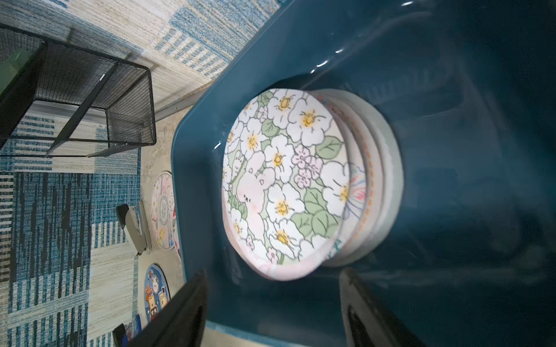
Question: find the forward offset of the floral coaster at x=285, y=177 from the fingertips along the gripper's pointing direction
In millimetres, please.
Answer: 117

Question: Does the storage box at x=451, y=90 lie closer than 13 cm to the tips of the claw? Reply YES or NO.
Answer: NO.

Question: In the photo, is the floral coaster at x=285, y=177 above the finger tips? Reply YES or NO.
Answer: YES.

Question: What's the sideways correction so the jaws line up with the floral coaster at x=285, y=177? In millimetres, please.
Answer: right by 10

